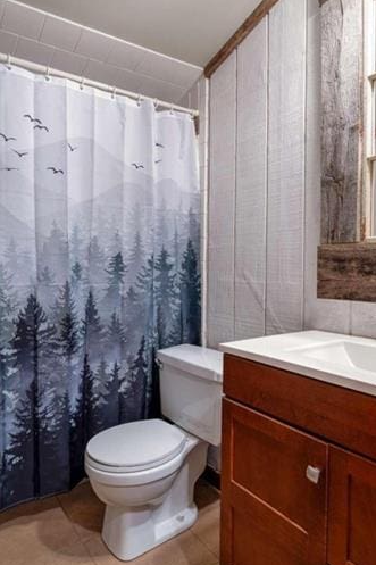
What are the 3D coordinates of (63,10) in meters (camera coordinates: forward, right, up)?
(1.42, -0.49, 1.07)

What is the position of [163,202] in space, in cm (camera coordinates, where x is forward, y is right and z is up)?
(185, -13, 40)

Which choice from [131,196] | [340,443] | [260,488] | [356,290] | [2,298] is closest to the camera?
[340,443]

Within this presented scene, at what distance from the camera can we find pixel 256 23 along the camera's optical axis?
4.96 ft

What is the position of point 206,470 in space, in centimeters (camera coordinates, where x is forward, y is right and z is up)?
(187, 9, -92)

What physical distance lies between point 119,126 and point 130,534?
1.70m

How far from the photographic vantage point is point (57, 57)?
1585mm

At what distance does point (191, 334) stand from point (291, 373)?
3.62 ft

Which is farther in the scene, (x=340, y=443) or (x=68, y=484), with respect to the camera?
(x=68, y=484)

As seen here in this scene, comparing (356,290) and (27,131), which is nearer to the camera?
(356,290)

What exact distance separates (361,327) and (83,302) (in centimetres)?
112

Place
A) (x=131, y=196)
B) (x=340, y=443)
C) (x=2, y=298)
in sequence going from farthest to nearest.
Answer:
(x=131, y=196), (x=2, y=298), (x=340, y=443)

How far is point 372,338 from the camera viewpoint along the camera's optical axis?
119cm

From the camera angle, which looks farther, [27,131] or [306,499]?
[27,131]

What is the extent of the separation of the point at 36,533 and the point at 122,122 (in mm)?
1796

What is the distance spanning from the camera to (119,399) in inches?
70.1

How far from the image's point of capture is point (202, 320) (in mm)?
1929

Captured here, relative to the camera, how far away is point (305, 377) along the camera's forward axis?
844 mm

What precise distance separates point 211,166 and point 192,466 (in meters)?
1.39

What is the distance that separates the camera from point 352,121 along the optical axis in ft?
3.92

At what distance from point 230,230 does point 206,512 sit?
4.12 ft

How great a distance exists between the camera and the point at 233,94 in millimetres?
1671

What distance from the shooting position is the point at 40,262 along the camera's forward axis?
61.2 inches
